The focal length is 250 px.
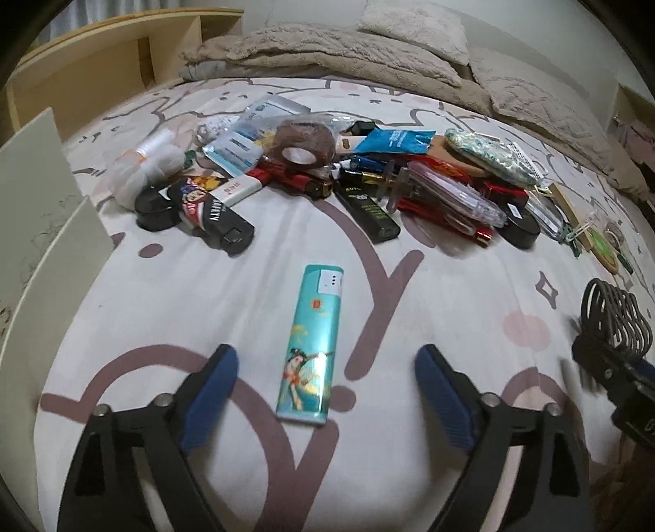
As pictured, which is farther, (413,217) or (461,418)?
(413,217)

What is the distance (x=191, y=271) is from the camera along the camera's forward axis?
0.449ft

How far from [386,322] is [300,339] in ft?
0.14

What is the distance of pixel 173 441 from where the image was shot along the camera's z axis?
0.167ft

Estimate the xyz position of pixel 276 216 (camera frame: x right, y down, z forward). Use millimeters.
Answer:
(-35, -46, 173)

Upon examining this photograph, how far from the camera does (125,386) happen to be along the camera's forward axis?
0.284 ft

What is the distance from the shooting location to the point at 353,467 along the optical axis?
8.0 centimetres

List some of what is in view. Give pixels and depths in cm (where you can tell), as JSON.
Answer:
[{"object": "teal lighter", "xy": [311, 343], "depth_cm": 10.8}, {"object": "white shoebox", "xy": [39, 229]}, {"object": "patterned bedsheet", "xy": [204, 311], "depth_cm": 12.0}]

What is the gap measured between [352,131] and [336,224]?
16.2 cm

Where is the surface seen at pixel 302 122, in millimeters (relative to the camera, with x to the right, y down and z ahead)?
(-17, -118, 161)

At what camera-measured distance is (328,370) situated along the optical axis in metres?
0.10

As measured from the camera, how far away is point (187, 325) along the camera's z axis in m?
0.11

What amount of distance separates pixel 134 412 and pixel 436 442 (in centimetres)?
11.9

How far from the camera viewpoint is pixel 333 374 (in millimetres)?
105

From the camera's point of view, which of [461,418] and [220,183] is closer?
[461,418]

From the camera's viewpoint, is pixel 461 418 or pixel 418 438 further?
pixel 418 438

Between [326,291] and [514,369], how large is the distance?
114mm

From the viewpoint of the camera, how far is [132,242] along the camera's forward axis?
0.485 ft
